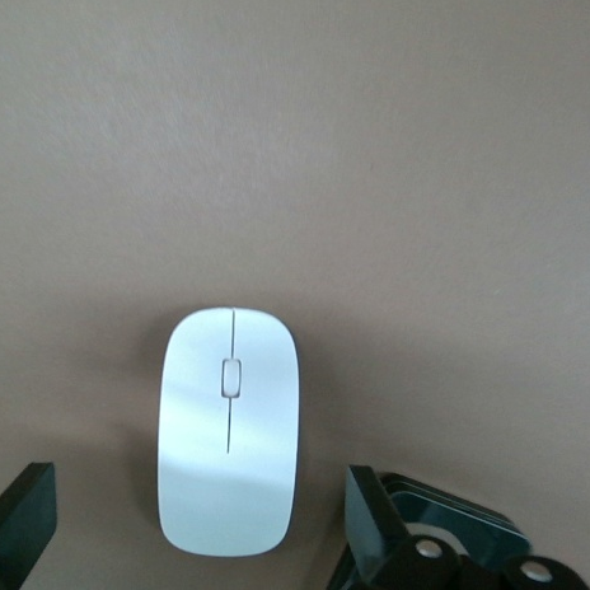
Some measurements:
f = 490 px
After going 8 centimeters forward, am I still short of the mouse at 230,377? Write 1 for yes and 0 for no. 0
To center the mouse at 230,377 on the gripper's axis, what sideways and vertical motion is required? 0.9 centimeters right and 2.3 centimeters up
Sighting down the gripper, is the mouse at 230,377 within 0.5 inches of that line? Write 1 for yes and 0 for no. 0
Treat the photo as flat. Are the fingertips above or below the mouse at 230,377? below
